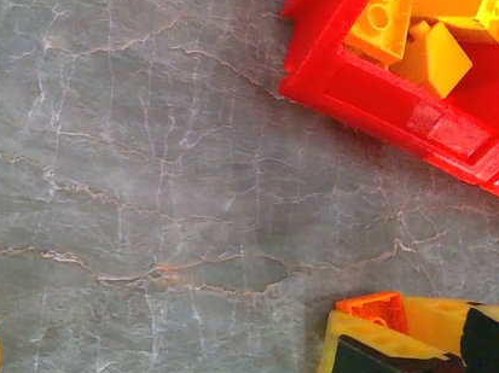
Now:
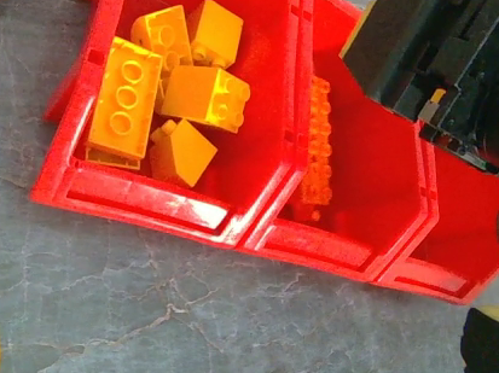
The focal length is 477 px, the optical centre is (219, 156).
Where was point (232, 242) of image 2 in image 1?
[483, 176]
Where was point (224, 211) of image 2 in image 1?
[484, 136]
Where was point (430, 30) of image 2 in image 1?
moved
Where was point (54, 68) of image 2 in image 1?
out of view
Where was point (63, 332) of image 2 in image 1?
[292, 248]
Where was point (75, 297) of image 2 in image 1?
[305, 213]
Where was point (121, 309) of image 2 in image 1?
[349, 235]
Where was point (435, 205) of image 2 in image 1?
out of view
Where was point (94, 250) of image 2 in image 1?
[325, 166]
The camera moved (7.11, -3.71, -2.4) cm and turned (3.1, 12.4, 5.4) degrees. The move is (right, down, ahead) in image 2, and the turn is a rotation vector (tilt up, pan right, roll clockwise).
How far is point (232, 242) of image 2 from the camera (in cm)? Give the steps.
Match in image 1: (483, 176)
Lens distortion: small
Corrected for the turn = (483, 176) rotated by (-3.1, -12.4, -5.4) degrees = (363, 181)
Shift in x = 363 - 232 = 131 px
Pixels from centre = 363 - 219 = 144 px
Depth = (focal length * move right - pixels from centre * move ahead) / shift = (477 * 7.11 - 144 * (-2.4)) / 131 = (3391.47 - (-345.6)) / 131 = 3737.07 / 131 = 28.5 cm
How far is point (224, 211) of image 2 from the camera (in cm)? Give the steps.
Match in image 1: (484, 136)
Lens distortion: small
Corrected for the turn = (484, 136) rotated by (-3.1, -12.4, -5.4) degrees = (360, 144)
Shift in x = 360 - 224 = 136 px
Pixels from centre = 360 - 219 = 141 px
Depth = (focal length * move right - pixels from centre * move ahead) / shift = (477 * 7.11 - 141 * (-2.4)) / 136 = (3391.47 - (-338.4)) / 136 = 3729.87 / 136 = 27.4 cm
